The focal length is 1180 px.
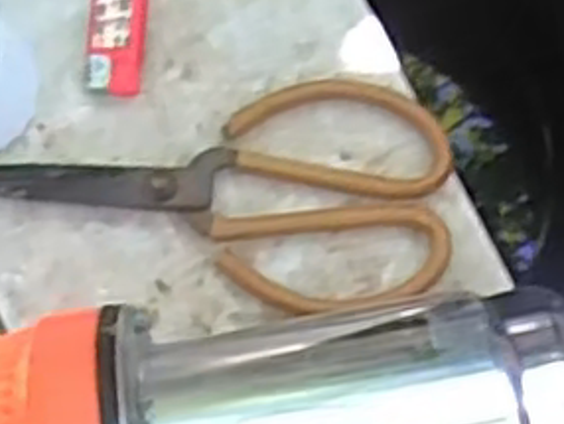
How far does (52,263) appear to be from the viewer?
1.621 feet

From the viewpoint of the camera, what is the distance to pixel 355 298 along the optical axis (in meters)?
0.48

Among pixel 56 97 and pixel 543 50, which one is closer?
pixel 56 97

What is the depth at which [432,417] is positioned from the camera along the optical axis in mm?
361

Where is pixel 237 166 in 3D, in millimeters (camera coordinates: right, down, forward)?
(-18, -18, 482)

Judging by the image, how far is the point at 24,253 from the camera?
19.48 inches

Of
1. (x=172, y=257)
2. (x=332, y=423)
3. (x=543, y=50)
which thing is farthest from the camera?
(x=543, y=50)

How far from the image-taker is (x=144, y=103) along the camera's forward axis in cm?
49.8

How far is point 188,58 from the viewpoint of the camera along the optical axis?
500 mm

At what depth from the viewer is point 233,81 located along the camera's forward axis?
495 millimetres

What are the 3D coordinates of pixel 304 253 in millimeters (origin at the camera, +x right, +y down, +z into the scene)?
(9, 17, 482)

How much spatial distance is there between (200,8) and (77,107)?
0.07m

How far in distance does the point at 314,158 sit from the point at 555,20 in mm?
647

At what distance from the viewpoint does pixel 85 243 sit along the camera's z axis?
19.41 inches

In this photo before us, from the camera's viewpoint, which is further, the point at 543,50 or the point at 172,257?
the point at 543,50

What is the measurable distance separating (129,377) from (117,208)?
135mm

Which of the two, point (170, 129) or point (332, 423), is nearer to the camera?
point (332, 423)

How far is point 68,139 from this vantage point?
50.0 cm

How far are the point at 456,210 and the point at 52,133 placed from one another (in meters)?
0.17

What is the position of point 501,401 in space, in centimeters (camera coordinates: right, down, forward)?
(6.7, 5.7, 35.7)

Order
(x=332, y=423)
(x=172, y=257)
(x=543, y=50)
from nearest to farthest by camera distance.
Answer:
(x=332, y=423), (x=172, y=257), (x=543, y=50)

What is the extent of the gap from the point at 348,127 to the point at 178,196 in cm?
7.4

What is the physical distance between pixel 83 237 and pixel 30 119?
0.06 metres
